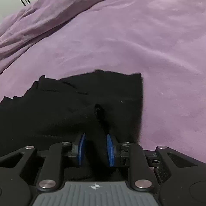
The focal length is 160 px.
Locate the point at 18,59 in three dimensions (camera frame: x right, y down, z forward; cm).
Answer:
(-34.8, -17.8, 58.8)

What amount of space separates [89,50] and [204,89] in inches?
9.35

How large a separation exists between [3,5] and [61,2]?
1.614 meters

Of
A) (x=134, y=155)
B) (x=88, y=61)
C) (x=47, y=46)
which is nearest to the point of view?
(x=134, y=155)

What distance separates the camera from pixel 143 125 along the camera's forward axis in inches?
6.57

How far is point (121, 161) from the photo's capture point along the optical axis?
0.094 meters

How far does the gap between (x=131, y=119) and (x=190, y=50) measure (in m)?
0.131

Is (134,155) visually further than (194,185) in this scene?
Yes

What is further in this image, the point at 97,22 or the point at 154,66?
the point at 97,22

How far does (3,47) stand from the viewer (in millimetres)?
608

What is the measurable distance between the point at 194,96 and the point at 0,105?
1.311ft

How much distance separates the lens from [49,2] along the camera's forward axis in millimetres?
551

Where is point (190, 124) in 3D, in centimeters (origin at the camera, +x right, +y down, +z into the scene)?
(8.6, 2.2, 14.1)

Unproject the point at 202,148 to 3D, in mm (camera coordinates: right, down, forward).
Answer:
(90, 41, 122)

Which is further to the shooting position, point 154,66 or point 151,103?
point 154,66

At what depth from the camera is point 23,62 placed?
51.3cm

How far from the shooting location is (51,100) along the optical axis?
260 mm

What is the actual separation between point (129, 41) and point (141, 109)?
0.479 ft

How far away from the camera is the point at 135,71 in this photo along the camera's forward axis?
221 mm

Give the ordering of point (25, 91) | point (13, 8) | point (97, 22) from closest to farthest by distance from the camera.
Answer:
point (25, 91) < point (97, 22) < point (13, 8)

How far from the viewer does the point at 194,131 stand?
135 millimetres

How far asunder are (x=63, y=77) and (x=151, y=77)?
17.1 cm

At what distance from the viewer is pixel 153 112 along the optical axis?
6.72 inches
